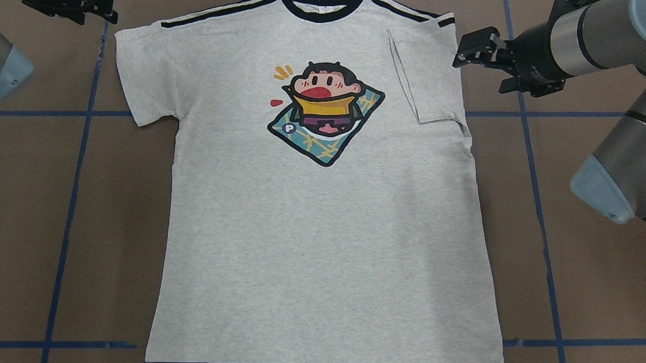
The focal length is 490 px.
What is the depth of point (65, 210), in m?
0.826
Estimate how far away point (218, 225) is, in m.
0.821
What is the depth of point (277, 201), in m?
0.836
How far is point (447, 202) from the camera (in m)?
0.841
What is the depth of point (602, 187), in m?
0.536
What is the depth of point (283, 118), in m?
0.892
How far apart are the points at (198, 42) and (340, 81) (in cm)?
28.7
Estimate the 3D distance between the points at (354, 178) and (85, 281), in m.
0.475
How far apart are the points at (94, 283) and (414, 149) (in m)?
0.585
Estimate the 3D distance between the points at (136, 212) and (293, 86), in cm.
36.0
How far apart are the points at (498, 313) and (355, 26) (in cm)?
59.0
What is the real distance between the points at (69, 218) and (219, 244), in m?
0.261
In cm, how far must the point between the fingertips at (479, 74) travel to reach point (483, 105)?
17.4
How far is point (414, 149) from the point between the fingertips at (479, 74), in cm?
18.4
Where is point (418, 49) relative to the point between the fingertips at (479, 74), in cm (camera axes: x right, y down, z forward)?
-5.4, -8.7, 19.6
